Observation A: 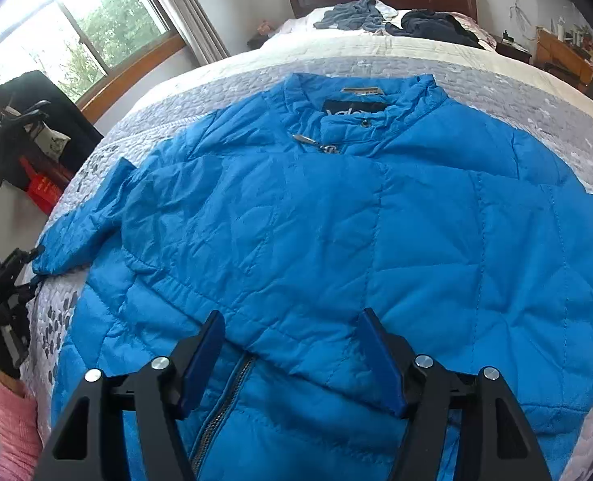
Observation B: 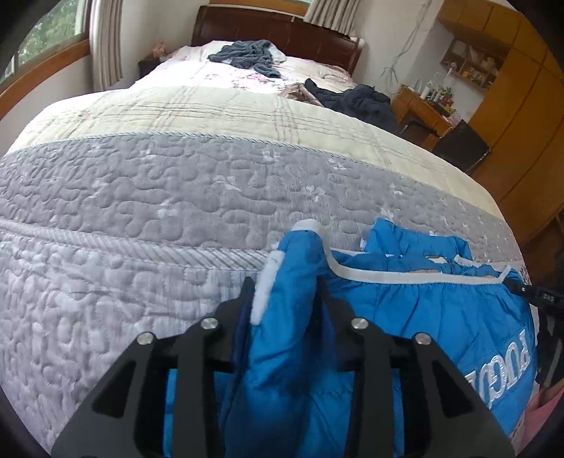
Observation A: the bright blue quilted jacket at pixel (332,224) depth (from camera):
0.147 m
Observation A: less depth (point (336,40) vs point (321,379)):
Point (321,379)
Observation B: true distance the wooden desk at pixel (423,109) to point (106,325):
2.735 m
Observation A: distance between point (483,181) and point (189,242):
0.211 m
